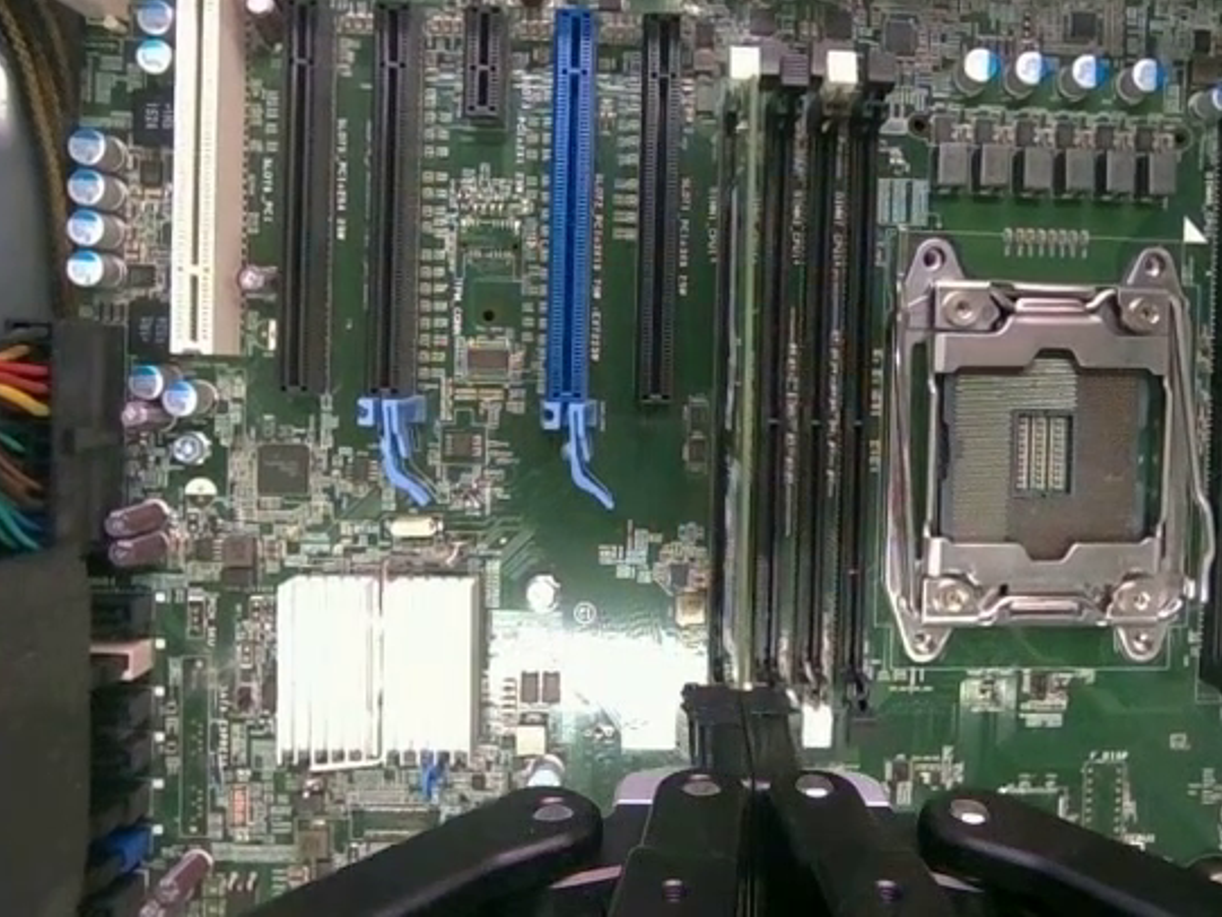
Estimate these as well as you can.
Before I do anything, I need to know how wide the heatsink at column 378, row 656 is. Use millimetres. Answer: about 44 millimetres
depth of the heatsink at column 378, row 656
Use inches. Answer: about 8.0 inches
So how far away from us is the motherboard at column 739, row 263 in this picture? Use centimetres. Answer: about 21.4 centimetres
